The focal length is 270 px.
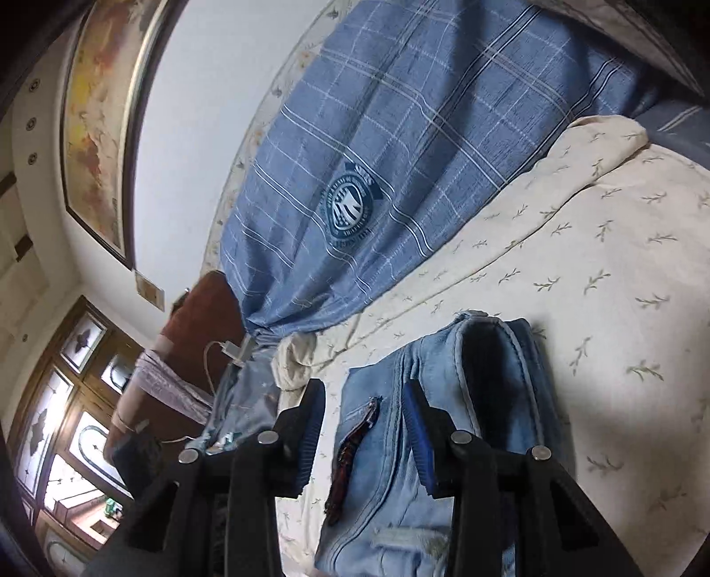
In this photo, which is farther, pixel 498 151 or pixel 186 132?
pixel 186 132

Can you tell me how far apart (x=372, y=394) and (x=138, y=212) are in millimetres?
1528

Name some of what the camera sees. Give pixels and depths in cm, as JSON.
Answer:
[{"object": "jeans", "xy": [444, 391], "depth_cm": 16.0}]

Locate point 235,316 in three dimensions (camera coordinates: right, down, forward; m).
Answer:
(-0.562, 0.015, 1.137)

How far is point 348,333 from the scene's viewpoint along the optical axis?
0.550 metres

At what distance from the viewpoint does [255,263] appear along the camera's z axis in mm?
670

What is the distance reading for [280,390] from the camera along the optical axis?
0.607 m

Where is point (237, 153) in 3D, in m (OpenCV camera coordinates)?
(-0.422, -0.545, 0.748)

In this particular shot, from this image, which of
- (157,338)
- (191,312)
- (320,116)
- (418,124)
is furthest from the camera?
(191,312)

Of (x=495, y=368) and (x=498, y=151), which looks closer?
(x=495, y=368)

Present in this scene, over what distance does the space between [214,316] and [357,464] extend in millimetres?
1090

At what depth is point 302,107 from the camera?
413 mm

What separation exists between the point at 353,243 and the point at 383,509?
43.6 centimetres

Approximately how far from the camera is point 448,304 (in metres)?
0.315

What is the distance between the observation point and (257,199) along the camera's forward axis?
57.8cm

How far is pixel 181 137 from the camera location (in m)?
0.706

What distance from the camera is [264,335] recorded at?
781mm

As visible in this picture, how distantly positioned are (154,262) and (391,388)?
5.526 ft
